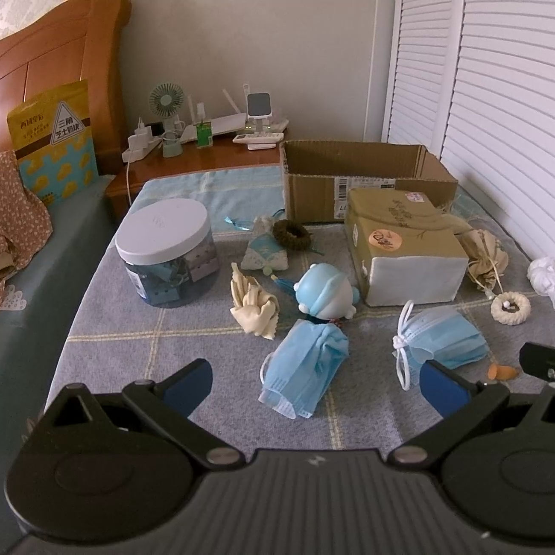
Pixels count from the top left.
Query: Where should a text box go to avoid covering the grey checked cloth located at (120, 324), left or right?
Result: Right.
Query: To help someone find the white-lidded jar, should I tell them to look right of the brown scrunchie in the image?
Result: No.
Query: If the open cardboard box located at (363, 183) were knocked straight sideways toward the closer of the photo's left and right edges, which edge would it head for, right or left?
Result: Right.
Query: In a top-bottom mirrored copy of this photo, which side shows the white-lidded jar, left or right?
Result: Left.
Query: Pulling the folded blue face mask located at (443, 341) toward the side edge of the photo it's closest to: left or right?
Result: Right.
Query: Which way would you flick the brown scrunchie, left or right from the camera's view, to widen its gap to the folded blue face mask located at (443, 341)?
Result: Left.
